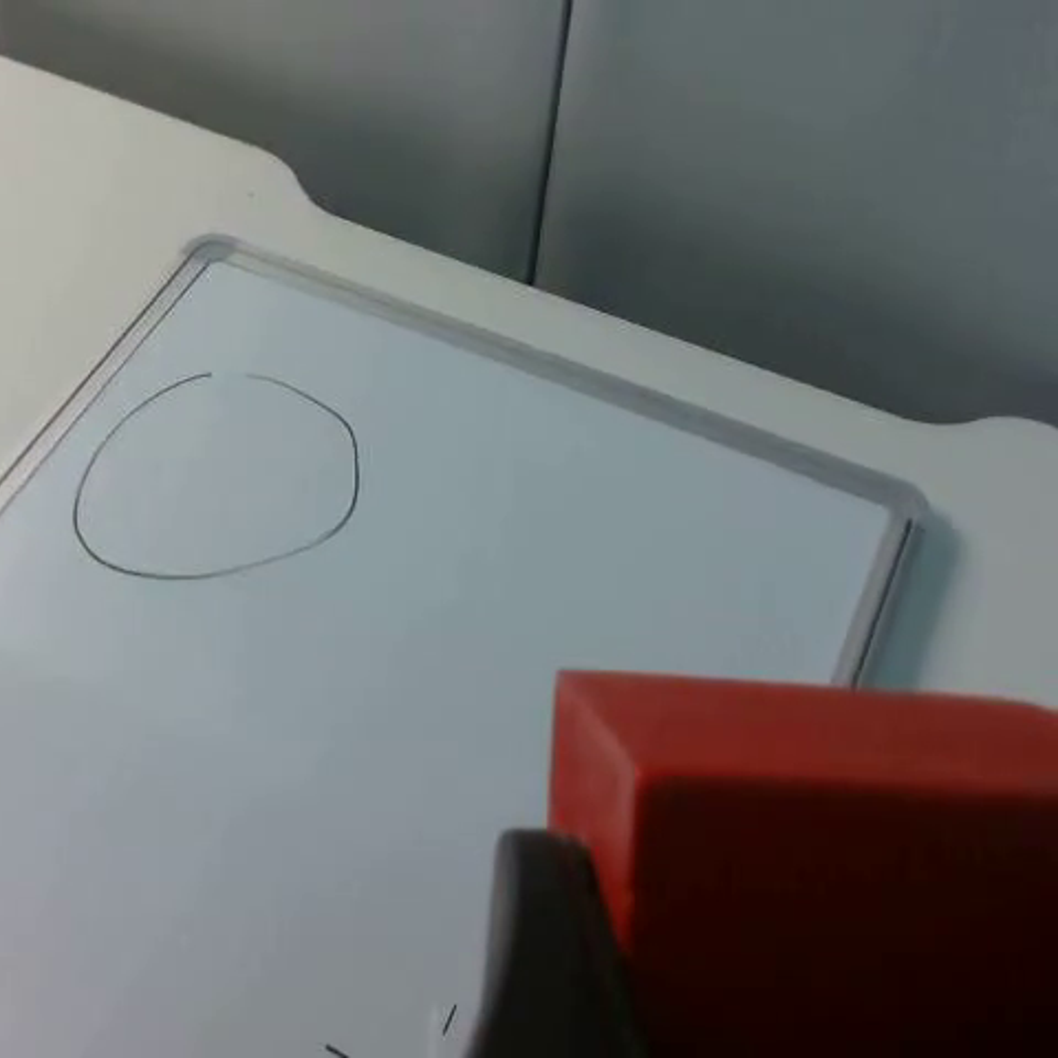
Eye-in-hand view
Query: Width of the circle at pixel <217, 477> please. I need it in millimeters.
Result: 130 mm.
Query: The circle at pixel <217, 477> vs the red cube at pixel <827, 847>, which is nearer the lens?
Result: The red cube.
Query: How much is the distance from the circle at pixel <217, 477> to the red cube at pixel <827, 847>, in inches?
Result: 21.5 in.
